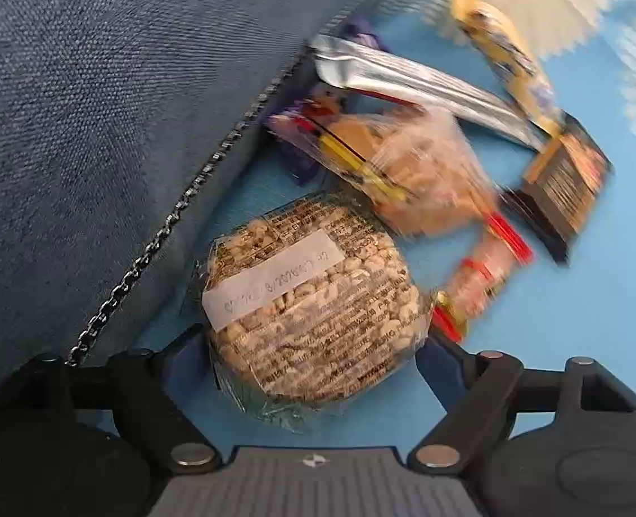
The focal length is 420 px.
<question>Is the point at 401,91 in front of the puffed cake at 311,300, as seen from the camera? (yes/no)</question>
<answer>No.</answer>
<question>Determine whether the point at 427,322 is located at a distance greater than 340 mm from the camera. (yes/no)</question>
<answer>No.</answer>
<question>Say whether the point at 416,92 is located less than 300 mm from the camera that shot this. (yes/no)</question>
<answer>Yes.</answer>
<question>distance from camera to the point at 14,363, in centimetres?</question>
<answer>The point at 14,363 sits about 8.2 cm away.</answer>
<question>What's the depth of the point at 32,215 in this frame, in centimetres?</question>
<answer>It's roughly 7.1 cm from the lens.</answer>
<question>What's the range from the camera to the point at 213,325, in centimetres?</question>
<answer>Depth: 12.8 cm.</answer>
